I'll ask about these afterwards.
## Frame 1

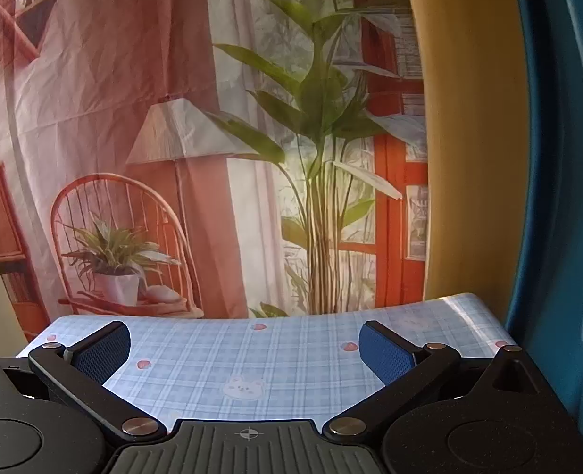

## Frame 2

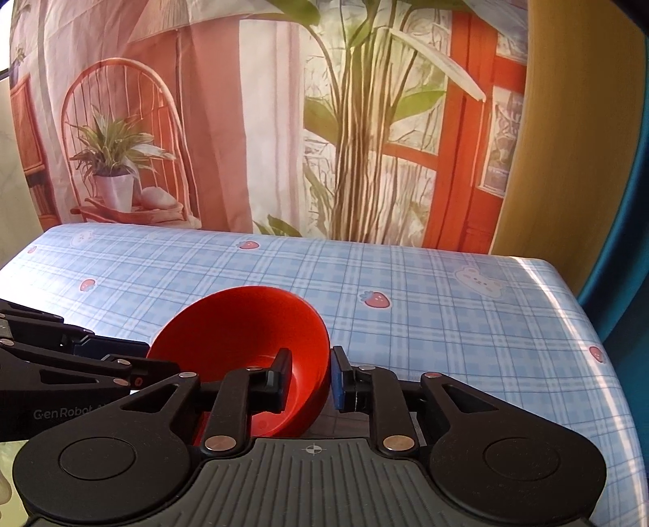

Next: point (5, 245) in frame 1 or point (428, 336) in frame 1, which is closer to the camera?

Point (428, 336) in frame 1.

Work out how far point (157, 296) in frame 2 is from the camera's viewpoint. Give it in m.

0.310 m.

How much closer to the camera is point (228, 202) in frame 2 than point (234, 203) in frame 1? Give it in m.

0.205 m.

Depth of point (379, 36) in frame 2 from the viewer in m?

0.283 m.

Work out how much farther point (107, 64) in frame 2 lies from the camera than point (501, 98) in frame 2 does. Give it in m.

0.081 m.

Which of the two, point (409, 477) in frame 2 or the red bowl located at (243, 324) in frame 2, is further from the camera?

The red bowl located at (243, 324) in frame 2.

